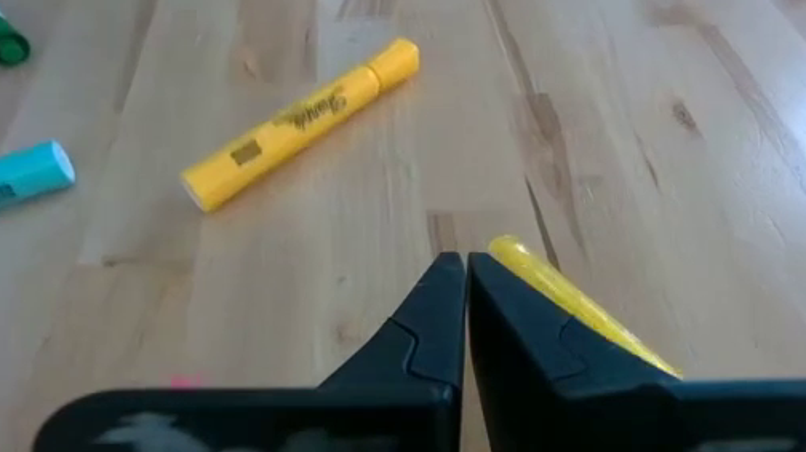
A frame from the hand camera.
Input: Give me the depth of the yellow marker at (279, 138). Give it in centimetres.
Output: approximately 21.1 cm
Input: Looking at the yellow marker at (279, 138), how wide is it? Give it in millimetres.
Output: approximately 18 mm
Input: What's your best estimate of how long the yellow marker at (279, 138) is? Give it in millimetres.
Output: approximately 119 mm
